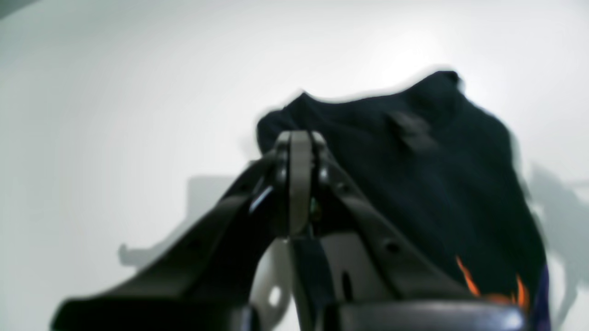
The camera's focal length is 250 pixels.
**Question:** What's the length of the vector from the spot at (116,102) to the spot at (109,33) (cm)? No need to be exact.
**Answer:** 8

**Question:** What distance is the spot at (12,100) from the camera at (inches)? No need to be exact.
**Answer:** 10

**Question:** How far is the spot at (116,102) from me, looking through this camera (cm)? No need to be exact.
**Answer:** 25

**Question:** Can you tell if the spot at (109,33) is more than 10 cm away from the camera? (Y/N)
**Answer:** Y

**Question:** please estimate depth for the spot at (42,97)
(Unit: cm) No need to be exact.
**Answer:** 25

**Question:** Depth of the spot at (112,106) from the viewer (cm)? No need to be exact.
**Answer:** 25

